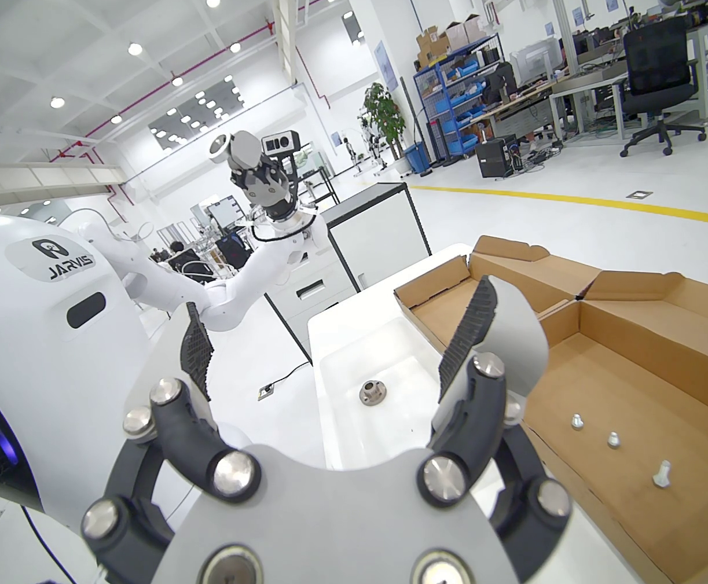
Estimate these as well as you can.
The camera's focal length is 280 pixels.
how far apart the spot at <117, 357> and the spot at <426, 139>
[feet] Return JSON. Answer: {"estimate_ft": 18.4}
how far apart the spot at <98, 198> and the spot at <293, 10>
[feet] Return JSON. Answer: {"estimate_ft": 17.5}
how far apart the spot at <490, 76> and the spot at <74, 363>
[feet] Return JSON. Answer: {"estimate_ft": 15.8}
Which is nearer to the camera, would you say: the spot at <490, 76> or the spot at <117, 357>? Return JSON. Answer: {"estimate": "spot at <117, 357>"}
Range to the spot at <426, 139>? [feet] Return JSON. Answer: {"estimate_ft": 16.1}
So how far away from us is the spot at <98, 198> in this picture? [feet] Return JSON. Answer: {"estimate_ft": 18.0}
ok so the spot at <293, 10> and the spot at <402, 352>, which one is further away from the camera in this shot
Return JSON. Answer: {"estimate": "spot at <293, 10>"}
